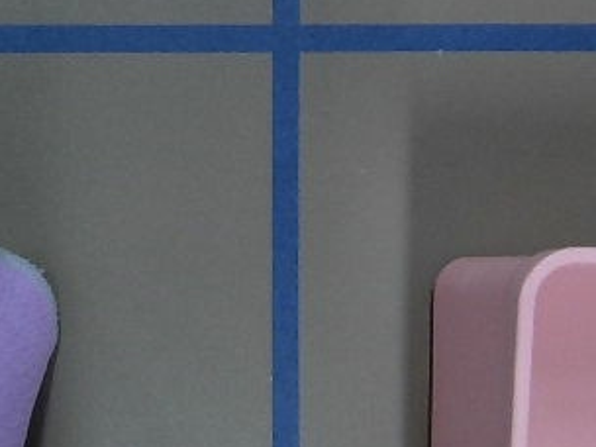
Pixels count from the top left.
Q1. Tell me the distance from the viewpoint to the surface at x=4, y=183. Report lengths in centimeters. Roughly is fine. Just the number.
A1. 32

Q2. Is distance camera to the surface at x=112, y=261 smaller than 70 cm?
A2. Yes

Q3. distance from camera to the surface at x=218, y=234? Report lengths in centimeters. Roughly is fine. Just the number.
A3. 33

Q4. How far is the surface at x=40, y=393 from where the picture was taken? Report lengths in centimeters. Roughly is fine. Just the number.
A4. 32

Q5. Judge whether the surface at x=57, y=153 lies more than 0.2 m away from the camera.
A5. Yes

